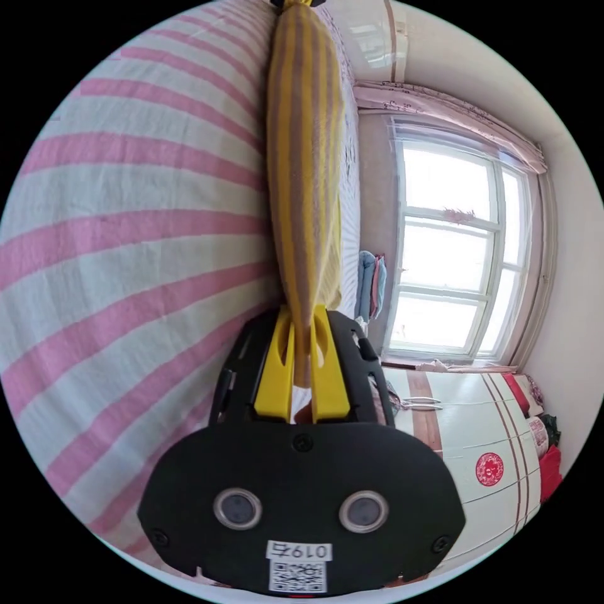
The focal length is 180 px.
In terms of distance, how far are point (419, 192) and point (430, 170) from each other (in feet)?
1.546

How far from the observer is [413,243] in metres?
2.342

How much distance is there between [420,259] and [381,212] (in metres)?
0.994

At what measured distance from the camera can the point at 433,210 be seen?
203.2 cm

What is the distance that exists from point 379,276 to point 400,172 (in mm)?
1694

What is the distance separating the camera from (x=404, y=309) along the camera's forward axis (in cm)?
272.3

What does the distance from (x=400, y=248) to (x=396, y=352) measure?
5.914ft

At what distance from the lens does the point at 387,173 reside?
6.085 ft

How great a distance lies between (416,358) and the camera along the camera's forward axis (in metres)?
2.720

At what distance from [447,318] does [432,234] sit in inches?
58.51

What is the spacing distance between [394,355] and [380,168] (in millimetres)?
3014

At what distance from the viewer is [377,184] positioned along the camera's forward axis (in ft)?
6.432

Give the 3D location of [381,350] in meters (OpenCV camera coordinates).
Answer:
(1.401, 0.804, 2.934)

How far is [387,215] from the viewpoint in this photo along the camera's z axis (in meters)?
2.105

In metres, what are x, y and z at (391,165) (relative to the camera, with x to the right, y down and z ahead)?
(1.201, -1.927, 1.791)

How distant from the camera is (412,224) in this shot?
2259 millimetres

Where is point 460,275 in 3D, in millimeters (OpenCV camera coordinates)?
(2626, -492, 2223)

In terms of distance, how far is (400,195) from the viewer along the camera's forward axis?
1954mm
